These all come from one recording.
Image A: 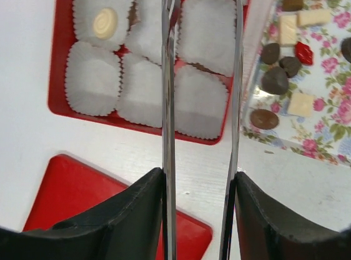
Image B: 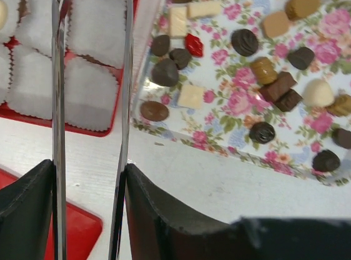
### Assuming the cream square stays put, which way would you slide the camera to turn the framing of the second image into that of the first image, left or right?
left

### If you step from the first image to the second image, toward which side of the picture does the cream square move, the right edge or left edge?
left edge

